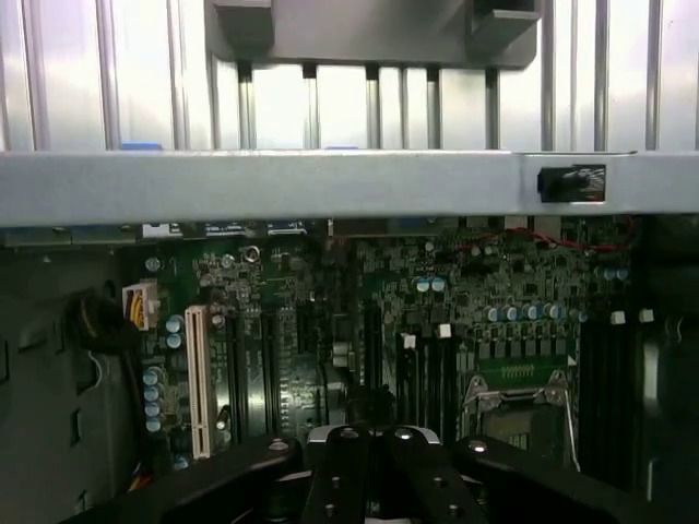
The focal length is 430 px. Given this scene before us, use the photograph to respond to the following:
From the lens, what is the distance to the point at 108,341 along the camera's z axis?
188 millimetres

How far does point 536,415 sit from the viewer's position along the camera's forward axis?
279 millimetres

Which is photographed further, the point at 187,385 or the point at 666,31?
the point at 666,31

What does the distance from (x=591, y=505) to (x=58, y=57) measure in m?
0.319

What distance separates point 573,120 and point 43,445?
1.132 feet

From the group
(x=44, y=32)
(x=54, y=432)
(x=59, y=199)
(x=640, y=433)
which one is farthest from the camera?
(x=640, y=433)

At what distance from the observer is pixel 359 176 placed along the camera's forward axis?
0.345ft

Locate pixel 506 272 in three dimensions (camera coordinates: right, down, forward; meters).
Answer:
(0.099, 0.003, 0.271)

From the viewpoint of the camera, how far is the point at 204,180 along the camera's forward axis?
0.100 m

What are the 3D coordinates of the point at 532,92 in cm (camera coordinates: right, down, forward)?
(12.3, -11.7, 28.6)

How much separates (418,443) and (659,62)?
0.334 meters

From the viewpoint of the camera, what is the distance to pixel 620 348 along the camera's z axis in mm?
282

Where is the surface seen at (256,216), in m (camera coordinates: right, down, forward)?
(-0.022, -0.012, 0.103)

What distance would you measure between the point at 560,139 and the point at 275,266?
210 millimetres

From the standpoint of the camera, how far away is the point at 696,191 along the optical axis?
11.8 cm

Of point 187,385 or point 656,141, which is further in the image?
point 656,141

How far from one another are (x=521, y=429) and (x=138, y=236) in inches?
10.08

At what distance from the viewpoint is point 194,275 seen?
0.247m

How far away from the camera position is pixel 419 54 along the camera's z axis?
0.271 meters

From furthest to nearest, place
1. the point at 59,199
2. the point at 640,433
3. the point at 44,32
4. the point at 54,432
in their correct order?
the point at 640,433, the point at 44,32, the point at 54,432, the point at 59,199

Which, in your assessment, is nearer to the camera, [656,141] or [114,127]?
[114,127]

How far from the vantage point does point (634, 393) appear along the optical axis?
11.32 inches

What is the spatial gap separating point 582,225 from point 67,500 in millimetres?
313
